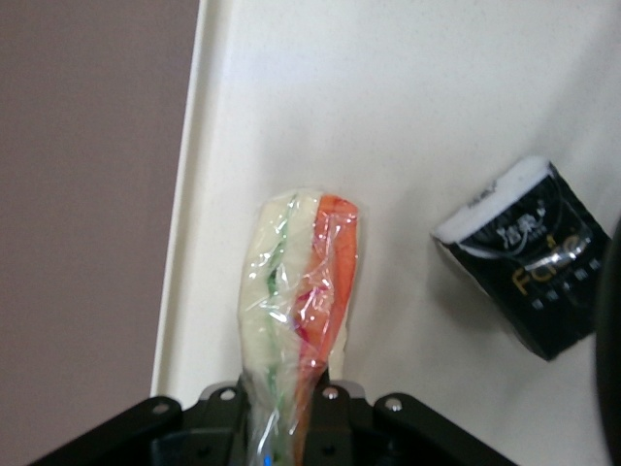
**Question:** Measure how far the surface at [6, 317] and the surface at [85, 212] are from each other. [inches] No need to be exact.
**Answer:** 3

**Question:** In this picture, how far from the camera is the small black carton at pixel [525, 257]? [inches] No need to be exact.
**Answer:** 6

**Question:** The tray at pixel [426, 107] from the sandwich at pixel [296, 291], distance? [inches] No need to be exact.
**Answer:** 4

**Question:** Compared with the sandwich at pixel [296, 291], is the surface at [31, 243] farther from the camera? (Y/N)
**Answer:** Y

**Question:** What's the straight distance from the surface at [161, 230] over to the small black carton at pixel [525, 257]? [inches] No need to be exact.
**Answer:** 7

